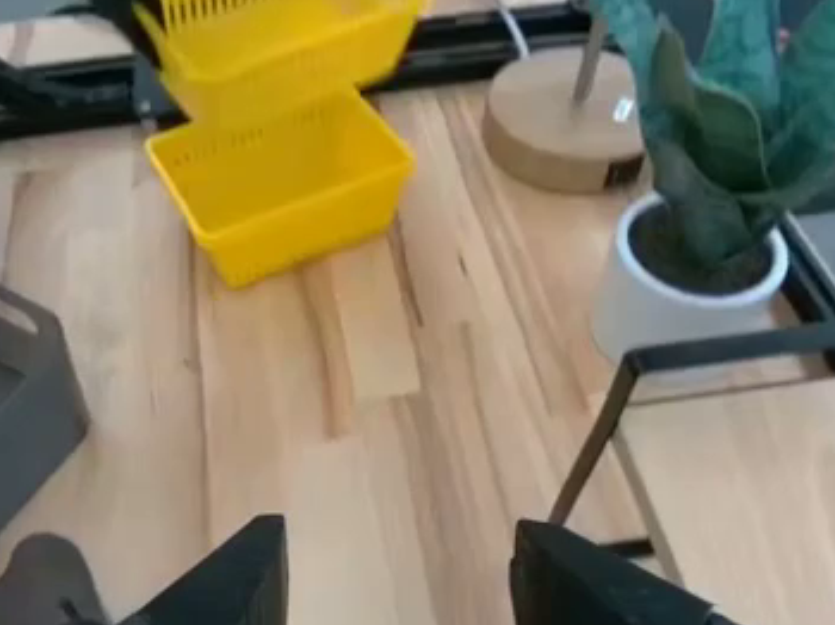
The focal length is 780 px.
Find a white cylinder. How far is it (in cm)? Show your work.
Location: (652, 313)
Edge pixels: (606, 270), (768, 318)
Size in pixels = √((768 - 606)² + (318 - 270)²) = 169 px
Actual size ≈ 9.4 cm
Distance from the camera = focal length × actual size / size in pixels = 780 × 9.4 / 169 = 43.4 cm
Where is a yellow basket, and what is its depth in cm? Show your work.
Location: (301, 156)
Edge pixels: (185, 216), (394, 134)
Size in pixels = √((394 - 185)² + (216 - 134)²) = 225 px
Actual size ≈ 16.0 cm
Distance from the camera = focal length × actual size / size in pixels = 780 × 16.0 / 225 = 55.5 cm
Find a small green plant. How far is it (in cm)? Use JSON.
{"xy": [752, 115], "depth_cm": 32.0}
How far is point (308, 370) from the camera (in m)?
0.492
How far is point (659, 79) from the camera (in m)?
0.325
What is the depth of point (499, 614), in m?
0.400
